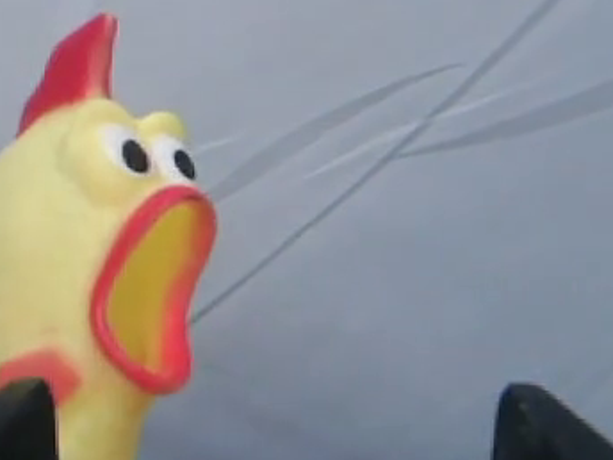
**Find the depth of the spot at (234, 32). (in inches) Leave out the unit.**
12.1

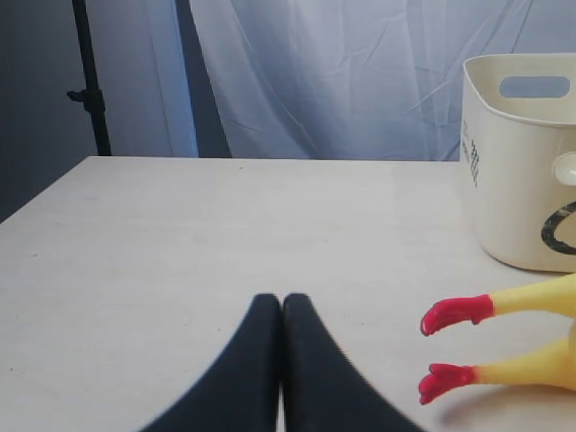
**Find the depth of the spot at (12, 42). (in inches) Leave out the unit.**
44.4

